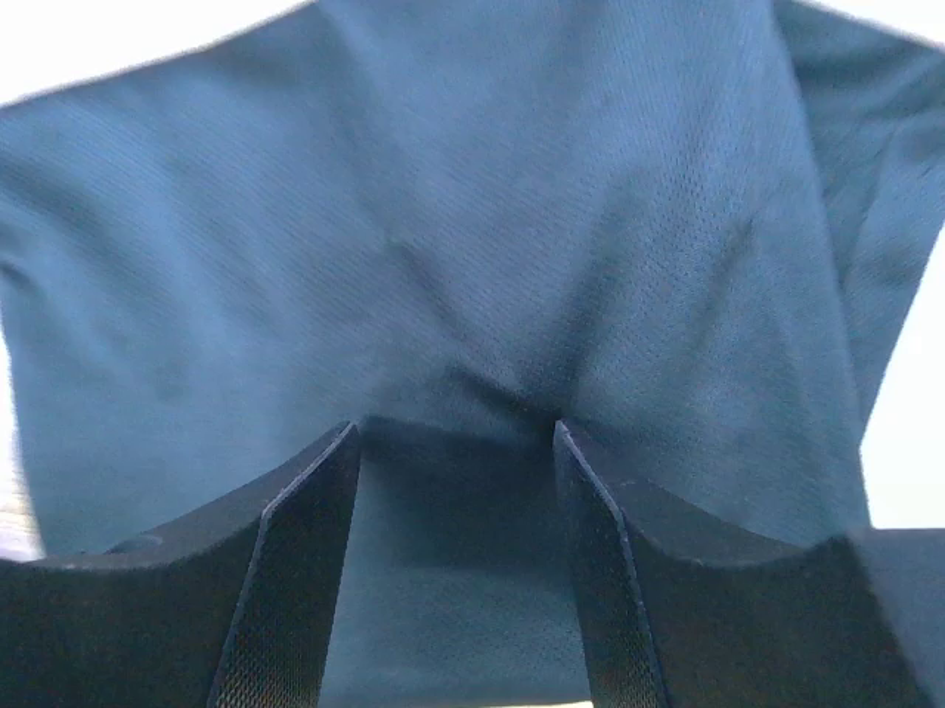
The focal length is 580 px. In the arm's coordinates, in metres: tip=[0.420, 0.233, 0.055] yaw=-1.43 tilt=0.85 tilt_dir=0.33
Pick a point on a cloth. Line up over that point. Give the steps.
Cloth: pixel (454, 227)
Going straight down, the gripper lands at: (468, 423)
Error right in the image ≈ -0.002 m
Error up in the image ≈ 0.055 m
Image right, in the arm's axes = (cos(yaw), sin(yaw)) = (cos(-1.43), sin(-1.43)) = (0.140, -0.990)
Image up, in the arm's axes = (-sin(yaw), cos(yaw)) = (0.990, 0.140)
Move = error right × image right + error up × image up = -0.002 × (0.140, -0.990) + 0.055 × (0.990, 0.140) = (0.054, 0.010) m
Goal = tip + move = (0.420, 0.233) + (0.054, 0.010) = (0.474, 0.243) m
Distance to move = √(0.054² + 0.010²) = 0.055 m
Lined up before the move (within 0.02 m)? 0.055 ≥ 0.02, so no
